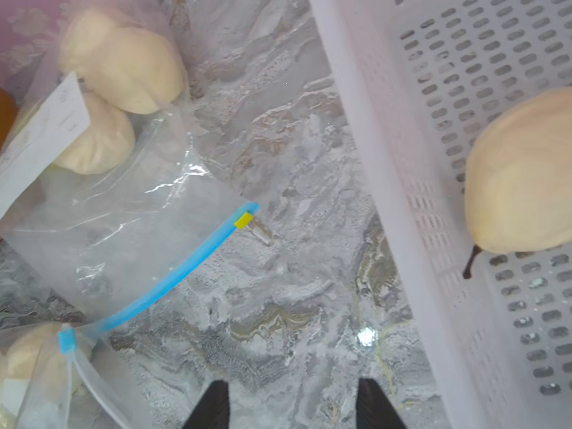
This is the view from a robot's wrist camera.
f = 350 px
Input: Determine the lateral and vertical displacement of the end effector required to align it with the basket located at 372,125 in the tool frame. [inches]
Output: right 1.6 in and up 1.7 in
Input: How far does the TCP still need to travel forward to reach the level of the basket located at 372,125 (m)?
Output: 0.106 m
